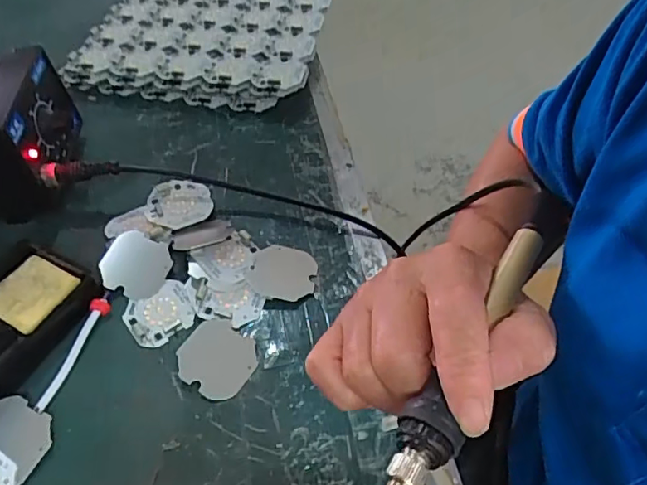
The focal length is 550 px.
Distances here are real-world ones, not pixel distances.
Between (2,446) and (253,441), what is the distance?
0.146 m

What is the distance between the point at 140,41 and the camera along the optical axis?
0.553m

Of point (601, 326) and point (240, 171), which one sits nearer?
point (601, 326)

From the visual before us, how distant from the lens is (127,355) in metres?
0.360

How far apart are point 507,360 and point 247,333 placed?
20.4 cm

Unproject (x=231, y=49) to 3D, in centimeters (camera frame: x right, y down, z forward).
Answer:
(-9.2, -19.3, 54.1)

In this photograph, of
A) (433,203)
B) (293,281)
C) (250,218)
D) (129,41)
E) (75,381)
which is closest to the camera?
(75,381)

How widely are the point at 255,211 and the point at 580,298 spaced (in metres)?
0.247

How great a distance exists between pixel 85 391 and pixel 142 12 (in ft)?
1.412

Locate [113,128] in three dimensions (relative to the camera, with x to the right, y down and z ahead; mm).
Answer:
(-198, -107, 509)

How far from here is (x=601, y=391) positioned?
0.273m

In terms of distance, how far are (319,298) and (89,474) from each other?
0.179 metres

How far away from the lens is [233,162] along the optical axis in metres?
0.478

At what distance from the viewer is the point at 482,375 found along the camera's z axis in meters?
0.188

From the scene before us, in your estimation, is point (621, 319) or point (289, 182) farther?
point (289, 182)

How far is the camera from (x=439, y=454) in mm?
189

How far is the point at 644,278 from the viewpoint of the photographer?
0.850 ft

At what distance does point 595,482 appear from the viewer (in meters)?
0.275

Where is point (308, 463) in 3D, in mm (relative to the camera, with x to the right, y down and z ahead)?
(-9, 127, 318)

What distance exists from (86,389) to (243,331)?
0.104 metres

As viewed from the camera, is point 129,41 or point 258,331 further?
point 129,41

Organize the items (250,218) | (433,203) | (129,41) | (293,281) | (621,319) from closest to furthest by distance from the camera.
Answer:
(621,319), (293,281), (250,218), (129,41), (433,203)

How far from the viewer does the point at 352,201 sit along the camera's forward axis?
0.446 meters
